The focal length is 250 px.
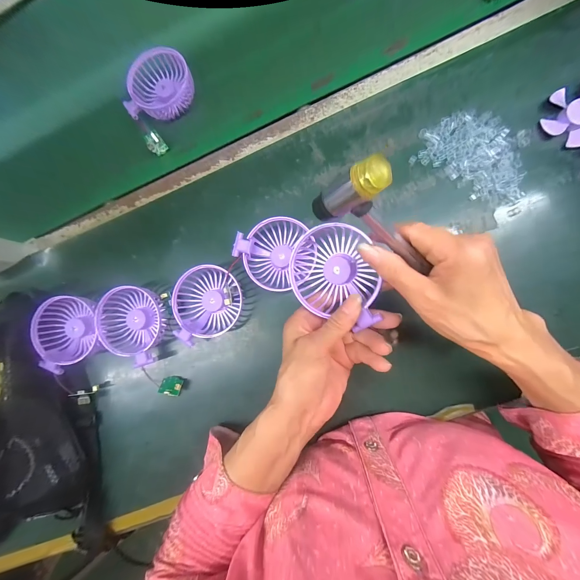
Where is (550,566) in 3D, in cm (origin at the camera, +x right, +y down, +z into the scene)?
(15.7, 16.6, 15.3)

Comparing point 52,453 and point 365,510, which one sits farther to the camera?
point 52,453

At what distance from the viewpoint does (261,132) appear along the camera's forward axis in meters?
0.352

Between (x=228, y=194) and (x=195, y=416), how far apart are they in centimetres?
31.1

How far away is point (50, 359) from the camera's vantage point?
1.112ft

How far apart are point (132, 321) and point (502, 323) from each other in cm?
39.6

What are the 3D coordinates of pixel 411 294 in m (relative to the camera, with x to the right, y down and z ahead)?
(0.093, 0.004, 0.194)

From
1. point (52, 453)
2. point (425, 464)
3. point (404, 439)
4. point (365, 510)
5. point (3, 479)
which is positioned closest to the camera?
point (365, 510)

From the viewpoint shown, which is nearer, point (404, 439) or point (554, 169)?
point (404, 439)

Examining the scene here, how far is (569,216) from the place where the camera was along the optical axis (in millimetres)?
299

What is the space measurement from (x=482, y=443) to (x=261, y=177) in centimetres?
38.2

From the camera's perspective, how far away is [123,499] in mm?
349

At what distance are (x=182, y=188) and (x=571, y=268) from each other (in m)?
0.507

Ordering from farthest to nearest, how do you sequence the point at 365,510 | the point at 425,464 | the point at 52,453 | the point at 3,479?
the point at 52,453, the point at 3,479, the point at 425,464, the point at 365,510

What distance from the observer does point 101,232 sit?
1.215 ft

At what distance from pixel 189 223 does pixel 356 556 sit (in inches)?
15.02

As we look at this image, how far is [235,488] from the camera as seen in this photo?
23.5cm

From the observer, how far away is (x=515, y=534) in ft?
0.548

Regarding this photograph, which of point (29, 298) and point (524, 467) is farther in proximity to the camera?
point (29, 298)

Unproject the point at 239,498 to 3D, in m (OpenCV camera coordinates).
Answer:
(-0.046, 0.192, 0.233)

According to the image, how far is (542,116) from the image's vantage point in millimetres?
302

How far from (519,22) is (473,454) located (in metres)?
0.500

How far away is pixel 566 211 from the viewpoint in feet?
0.974
